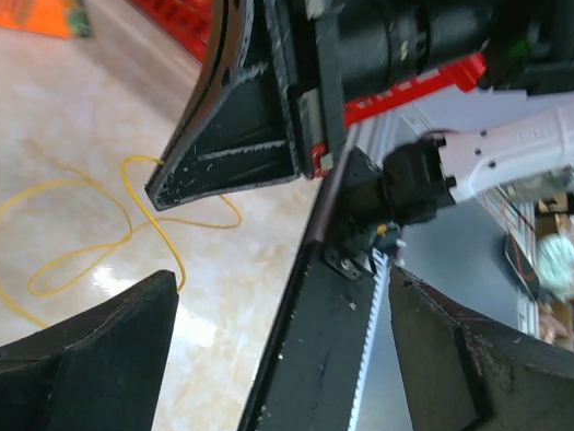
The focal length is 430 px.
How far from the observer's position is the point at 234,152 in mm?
225

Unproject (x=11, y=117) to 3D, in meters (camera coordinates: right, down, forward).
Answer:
(-0.222, -0.079, 0.338)

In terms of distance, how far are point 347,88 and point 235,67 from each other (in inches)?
2.28

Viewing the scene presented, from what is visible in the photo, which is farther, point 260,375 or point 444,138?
point 444,138

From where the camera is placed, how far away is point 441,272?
69.6 centimetres

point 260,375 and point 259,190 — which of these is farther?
point 259,190

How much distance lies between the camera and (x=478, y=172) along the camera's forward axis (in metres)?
0.443

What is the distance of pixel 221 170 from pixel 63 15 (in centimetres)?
24.6

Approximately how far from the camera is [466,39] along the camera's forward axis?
0.225m

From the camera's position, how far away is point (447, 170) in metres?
0.456

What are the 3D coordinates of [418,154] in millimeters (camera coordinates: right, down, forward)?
(144, -67, 474)

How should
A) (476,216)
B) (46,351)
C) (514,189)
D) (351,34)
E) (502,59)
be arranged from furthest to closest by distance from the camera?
(514,189) → (476,216) → (502,59) → (351,34) → (46,351)

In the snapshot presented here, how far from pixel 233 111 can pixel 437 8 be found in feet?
0.369

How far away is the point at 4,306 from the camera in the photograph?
11.70 inches

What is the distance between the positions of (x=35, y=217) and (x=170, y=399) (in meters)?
0.185

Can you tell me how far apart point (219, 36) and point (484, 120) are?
698mm

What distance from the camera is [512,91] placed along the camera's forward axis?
24.1 centimetres

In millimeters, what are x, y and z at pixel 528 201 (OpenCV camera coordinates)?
(560, -31, 996)

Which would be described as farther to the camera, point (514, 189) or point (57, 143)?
point (514, 189)

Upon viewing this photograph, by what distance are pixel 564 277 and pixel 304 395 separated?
250.7 centimetres

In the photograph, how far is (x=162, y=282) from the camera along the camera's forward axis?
12.9 centimetres

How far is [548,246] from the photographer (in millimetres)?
2478

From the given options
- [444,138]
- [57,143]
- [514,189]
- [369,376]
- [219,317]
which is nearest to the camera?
[57,143]
